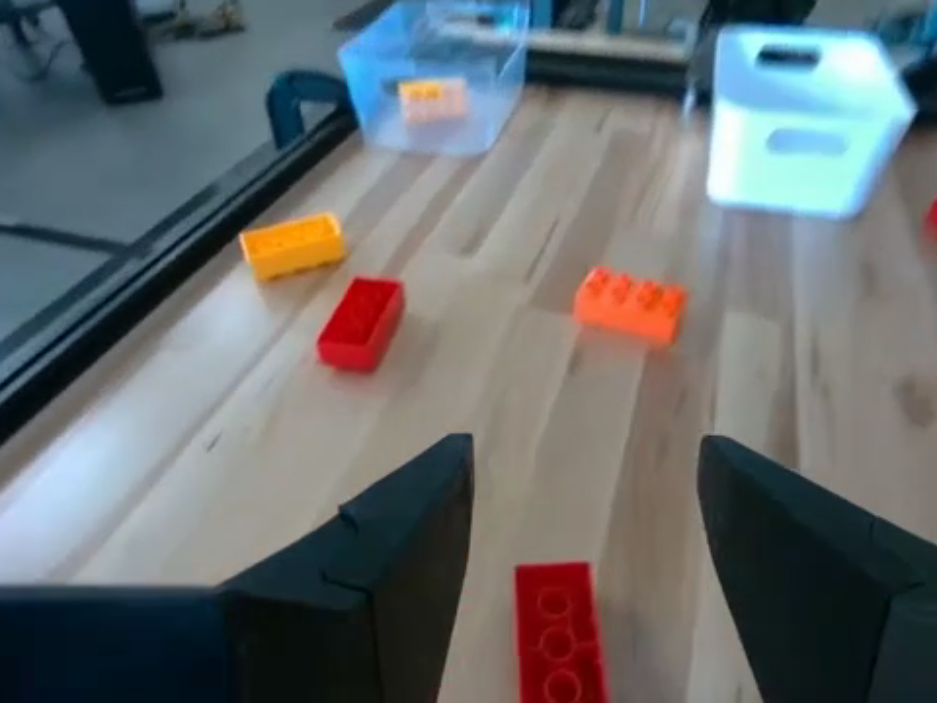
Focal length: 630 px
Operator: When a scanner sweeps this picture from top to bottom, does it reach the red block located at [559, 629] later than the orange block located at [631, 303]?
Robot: Yes
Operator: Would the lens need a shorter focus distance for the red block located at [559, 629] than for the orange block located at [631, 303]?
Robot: Yes
